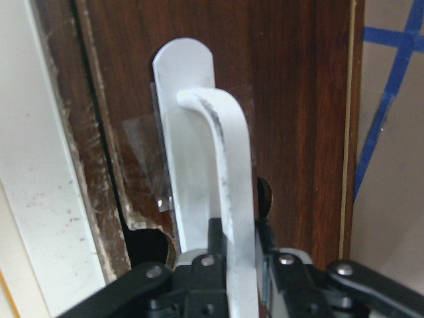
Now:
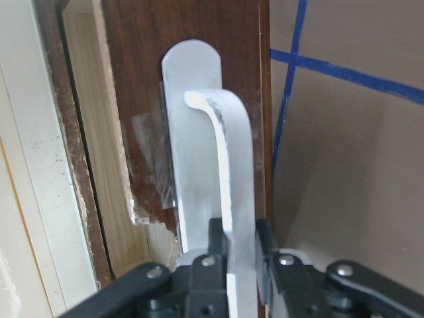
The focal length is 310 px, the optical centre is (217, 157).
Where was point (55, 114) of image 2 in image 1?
[66, 145]
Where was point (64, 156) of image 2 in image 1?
[82, 212]
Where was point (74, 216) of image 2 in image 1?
hidden
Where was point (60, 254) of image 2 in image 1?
out of view
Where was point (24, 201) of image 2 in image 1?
[20, 293]
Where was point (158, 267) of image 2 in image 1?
on the gripper
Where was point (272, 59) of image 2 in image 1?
[367, 42]
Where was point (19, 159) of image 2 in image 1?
[6, 227]
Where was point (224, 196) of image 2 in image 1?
moved
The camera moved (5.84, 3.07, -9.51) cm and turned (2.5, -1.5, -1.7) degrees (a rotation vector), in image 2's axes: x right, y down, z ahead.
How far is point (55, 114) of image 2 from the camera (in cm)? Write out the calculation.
Match in image 1: (66, 145)
Lens distortion: small
With the camera's turn undone = (66, 145) rotated by (-2.5, 1.5, 1.7) degrees = (76, 154)
Shift in y = 154 - 114 = 40 px
Pixels from centre = 154 - 157 = -3 px
Depth = (focal length · move down - pixels from centre · move ahead) / shift = (310 · 3.07 - (-3) · (-9.51)) / 40 = (951.7 - 28.53) / 40 = 923.17 / 40 = 23.1 cm
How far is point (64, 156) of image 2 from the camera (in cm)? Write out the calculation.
Match in image 1: (82, 212)
Lens distortion: small
With the camera's turn undone = (82, 212) rotated by (-2.5, 1.5, 1.7) degrees = (89, 221)
Shift in y = 221 - 156 = 65 px
Pixels from centre = 221 - 157 = 64 px
Depth = (focal length · move down - pixels from centre · move ahead) / shift = (310 · 3.07 - 64 · (-9.51)) / 65 = (951.7 - (-608.64)) / 65 = 1560.34 / 65 = 24.0 cm
